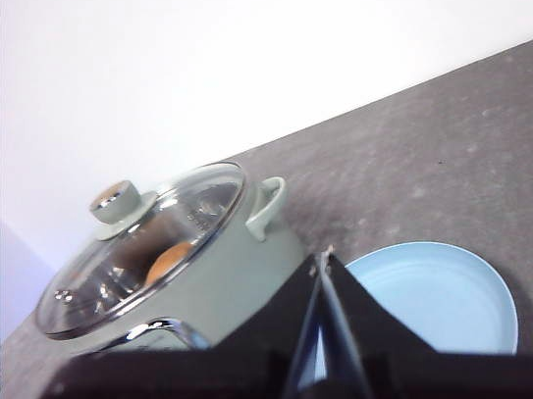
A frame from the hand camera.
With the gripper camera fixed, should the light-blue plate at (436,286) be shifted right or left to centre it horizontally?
Left.
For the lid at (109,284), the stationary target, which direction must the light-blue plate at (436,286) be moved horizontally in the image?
Left.
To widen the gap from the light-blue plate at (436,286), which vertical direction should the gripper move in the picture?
Up.
